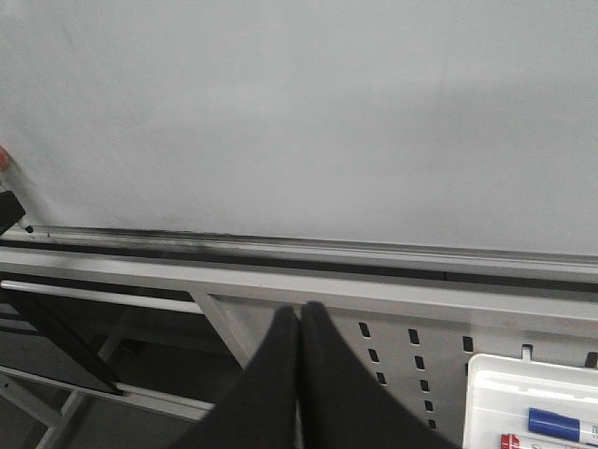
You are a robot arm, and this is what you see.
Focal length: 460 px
Would a 24 cm advance of the TCP along its approach vector fall short of the whiteboard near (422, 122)?

nope

Relative to my gripper, is the white tray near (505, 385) on the left or the right?

right

The marker near (545, 423) sits on which side of the fingers, left or right?

right

